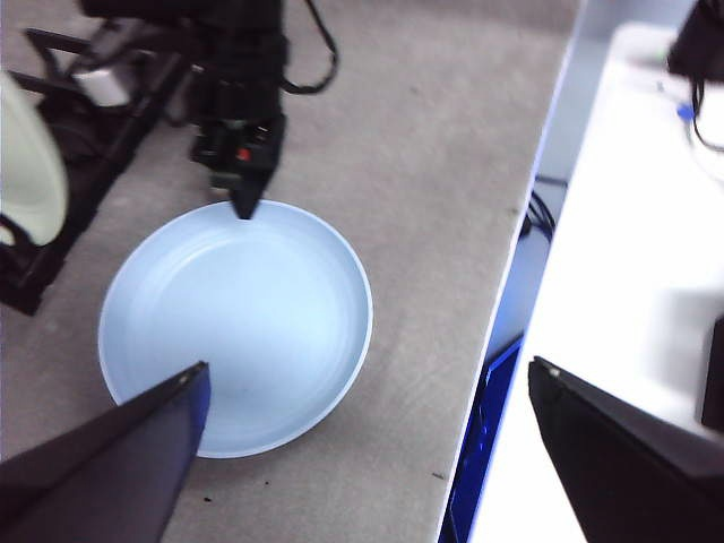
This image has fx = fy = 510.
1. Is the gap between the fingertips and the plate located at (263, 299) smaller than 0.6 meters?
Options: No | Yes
Yes
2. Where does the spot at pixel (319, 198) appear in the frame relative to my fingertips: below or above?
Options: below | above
above
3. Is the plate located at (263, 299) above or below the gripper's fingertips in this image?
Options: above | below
above
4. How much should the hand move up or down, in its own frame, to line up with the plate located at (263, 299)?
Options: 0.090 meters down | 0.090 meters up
0.090 meters down
